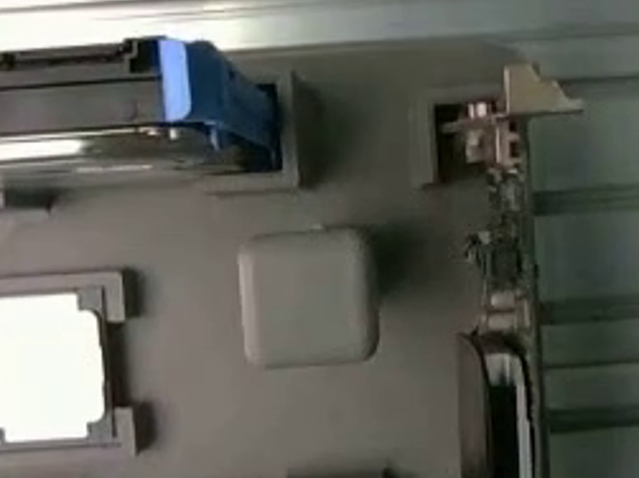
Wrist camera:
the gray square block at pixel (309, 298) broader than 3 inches no
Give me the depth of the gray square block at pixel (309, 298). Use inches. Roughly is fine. 9 inches
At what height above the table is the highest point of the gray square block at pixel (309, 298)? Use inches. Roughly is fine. 6 inches
